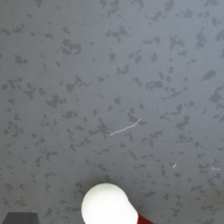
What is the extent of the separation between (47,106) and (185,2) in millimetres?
61

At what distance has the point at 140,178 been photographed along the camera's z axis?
4.47 inches

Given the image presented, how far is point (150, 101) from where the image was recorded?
3.82 inches

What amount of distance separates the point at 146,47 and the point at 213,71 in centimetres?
2.6

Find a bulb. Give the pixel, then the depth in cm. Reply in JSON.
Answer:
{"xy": [109, 206], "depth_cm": 10.0}

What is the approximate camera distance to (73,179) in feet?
0.379

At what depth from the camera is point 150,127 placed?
10.2cm

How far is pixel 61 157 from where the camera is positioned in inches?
4.36

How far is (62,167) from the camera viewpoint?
113mm

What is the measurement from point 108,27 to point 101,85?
0.021 m

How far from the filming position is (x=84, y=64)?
9.2 centimetres

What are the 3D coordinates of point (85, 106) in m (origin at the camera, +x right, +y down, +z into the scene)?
(-0.010, -0.002, 0.099)

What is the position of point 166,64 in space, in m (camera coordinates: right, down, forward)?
(0.019, -0.017, 0.091)

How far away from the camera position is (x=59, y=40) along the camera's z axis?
0.293 ft

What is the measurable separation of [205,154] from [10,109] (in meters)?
0.080
